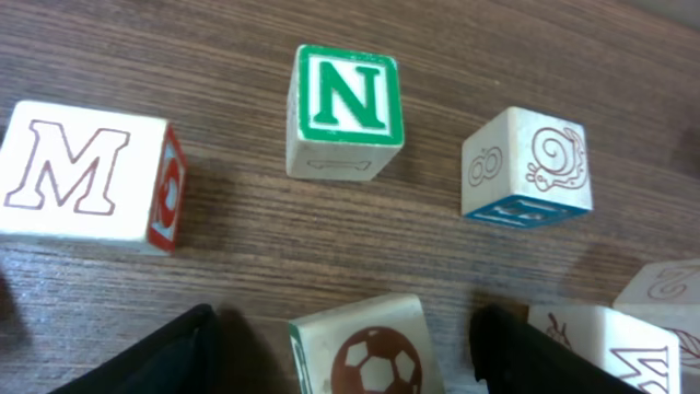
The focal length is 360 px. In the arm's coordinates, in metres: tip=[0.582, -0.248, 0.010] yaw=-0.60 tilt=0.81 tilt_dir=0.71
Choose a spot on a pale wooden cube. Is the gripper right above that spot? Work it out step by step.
Pale wooden cube: pixel (526, 178)
Where the gripper would land: (347, 323)
Gap right in the picture ≈ 0.053 m
Gap up in the picture ≈ 0.043 m
Picture right, in the arm's axes = (cos(yaw), sin(yaw)) = (cos(-0.60), sin(-0.60)) = (0.825, -0.565)
Picture up, in the arm's axes = (-sin(yaw), cos(yaw)) = (0.565, 0.825)
Move = gap right × picture right + gap up × picture up = 0.053 × (0.825, -0.565) + 0.043 × (0.565, 0.825) = (0.068, 0.006) m
Target = tip + move = (0.582, -0.248) + (0.068, 0.006) = (0.650, -0.242) m
Length of the move = √(0.068² + 0.006²) = 0.068 m
Lined up (within 0.02 m)? 0.068 ≥ 0.02, so no
